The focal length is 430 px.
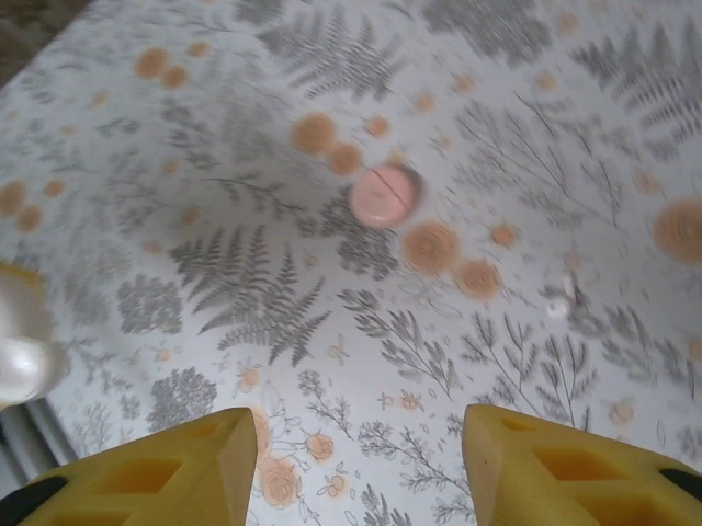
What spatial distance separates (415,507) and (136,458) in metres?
0.249

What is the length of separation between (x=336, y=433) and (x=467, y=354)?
10.6 cm

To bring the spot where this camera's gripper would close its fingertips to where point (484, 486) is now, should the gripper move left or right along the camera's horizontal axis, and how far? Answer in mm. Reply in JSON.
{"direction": "right", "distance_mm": 24}

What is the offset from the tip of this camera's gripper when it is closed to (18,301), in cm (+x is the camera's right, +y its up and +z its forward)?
(-11.7, 2.2, 5.2)

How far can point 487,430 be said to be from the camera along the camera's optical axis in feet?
0.254

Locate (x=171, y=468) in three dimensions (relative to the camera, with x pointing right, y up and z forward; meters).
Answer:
(-0.030, -0.034, 0.071)

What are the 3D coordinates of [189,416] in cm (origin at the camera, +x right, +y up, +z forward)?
(-12.6, -11.8, 32.6)

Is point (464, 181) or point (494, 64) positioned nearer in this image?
point (464, 181)

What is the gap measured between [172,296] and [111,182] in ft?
0.476

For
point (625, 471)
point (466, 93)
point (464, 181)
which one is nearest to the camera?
point (625, 471)

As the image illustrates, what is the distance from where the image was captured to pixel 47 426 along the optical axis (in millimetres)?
354

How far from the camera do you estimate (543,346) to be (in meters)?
0.283

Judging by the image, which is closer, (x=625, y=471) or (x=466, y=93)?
(x=625, y=471)

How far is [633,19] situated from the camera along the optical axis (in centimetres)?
33.5

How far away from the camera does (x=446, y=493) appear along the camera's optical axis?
0.271 meters

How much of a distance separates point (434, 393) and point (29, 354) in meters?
0.230

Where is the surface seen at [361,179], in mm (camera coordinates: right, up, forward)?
(6, 64, 329)

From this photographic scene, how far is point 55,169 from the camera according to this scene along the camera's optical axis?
0.436 meters

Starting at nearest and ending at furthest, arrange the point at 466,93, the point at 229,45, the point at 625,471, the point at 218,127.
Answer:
the point at 625,471, the point at 466,93, the point at 218,127, the point at 229,45

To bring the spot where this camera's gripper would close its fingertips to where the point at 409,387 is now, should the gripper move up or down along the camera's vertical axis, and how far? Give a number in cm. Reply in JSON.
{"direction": "down", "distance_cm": 5.0}

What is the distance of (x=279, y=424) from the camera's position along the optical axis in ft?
1.011

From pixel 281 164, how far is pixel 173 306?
0.150 metres

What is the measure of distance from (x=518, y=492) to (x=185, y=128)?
0.426 meters

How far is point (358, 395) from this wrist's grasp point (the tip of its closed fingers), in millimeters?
216

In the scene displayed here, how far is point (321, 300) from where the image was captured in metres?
0.328

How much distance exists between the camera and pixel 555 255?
0.976 feet

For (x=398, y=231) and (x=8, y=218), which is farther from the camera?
(x=8, y=218)
